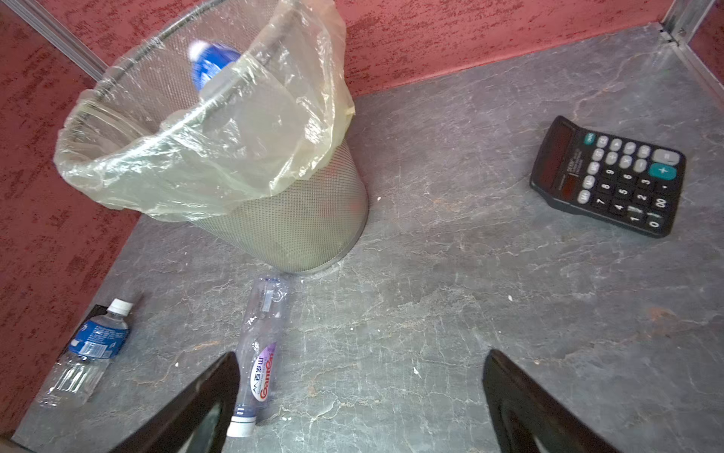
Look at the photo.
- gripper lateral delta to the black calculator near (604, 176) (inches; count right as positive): 11.8
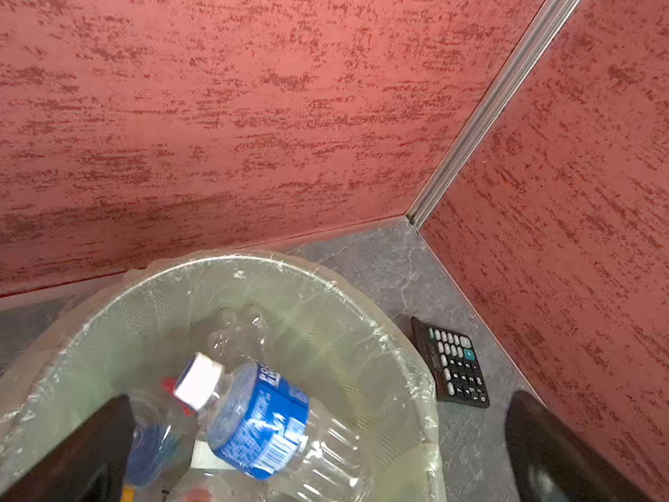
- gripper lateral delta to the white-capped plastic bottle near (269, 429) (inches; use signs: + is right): -1.4
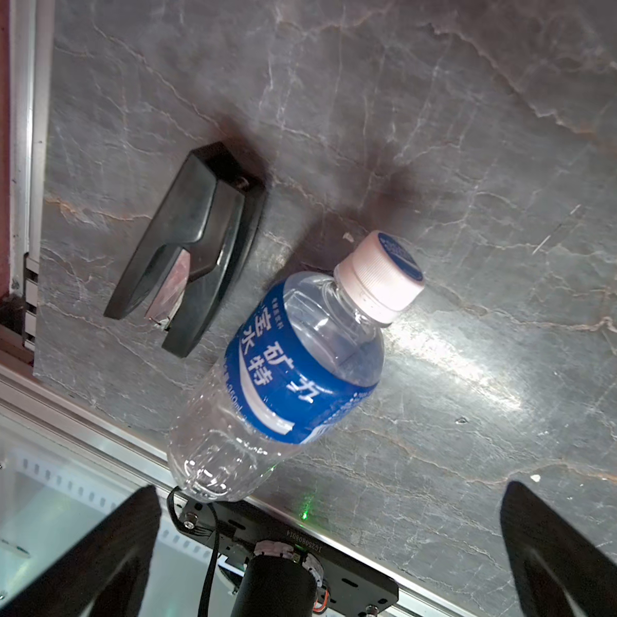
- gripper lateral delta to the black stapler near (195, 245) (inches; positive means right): -2.4
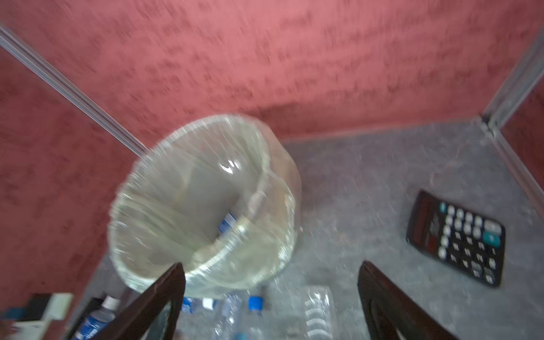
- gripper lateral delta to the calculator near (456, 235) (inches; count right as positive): 13.9
